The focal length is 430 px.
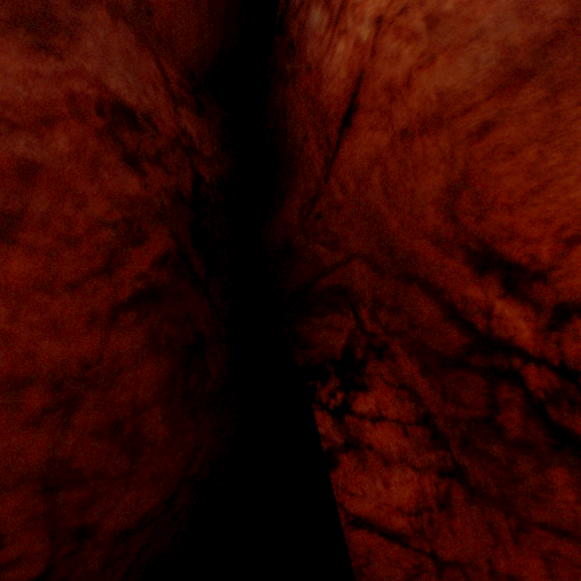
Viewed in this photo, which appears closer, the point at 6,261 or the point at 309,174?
the point at 6,261

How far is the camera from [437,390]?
397cm

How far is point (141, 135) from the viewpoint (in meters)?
3.05

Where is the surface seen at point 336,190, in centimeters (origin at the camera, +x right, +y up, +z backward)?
(47, 107, -456)

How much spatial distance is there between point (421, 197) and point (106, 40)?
2634mm

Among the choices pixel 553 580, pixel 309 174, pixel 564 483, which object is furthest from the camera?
pixel 309 174

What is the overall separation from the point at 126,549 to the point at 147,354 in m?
1.84

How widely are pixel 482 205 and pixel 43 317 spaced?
3035mm

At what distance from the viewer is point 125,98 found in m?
2.88

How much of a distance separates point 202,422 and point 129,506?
0.94 m

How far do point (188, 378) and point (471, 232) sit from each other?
2.59 m

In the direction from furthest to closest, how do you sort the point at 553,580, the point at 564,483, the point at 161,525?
the point at 161,525 > the point at 553,580 > the point at 564,483

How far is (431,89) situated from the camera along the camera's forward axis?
3.13 meters

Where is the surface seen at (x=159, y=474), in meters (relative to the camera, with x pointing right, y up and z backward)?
(-1.18, -1.63, -3.83)

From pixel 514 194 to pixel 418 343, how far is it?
1.57m

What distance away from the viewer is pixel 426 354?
3.99 meters

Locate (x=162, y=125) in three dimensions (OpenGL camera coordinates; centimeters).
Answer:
(-106, 137, -334)

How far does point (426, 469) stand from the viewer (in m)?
4.12

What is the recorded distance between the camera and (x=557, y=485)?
3.36 meters

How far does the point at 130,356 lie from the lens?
322 centimetres

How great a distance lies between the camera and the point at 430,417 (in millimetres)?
4036

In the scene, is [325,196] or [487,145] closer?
[487,145]
